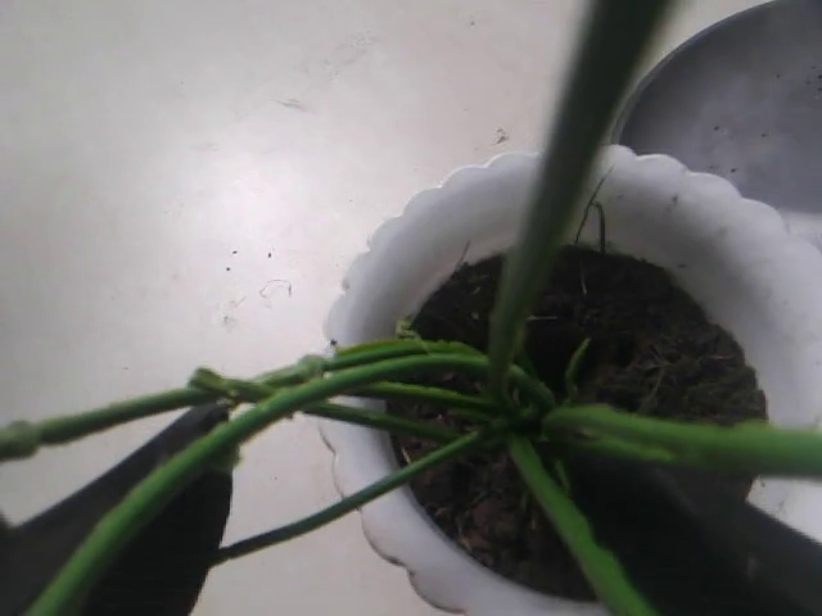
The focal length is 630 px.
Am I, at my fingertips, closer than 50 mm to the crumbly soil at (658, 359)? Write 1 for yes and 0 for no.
0

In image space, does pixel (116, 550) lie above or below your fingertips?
below

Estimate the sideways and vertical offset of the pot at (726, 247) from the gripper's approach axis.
right 82 mm, up 23 mm

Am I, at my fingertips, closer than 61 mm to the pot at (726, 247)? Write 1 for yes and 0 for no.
0

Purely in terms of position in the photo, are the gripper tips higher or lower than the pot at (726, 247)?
lower

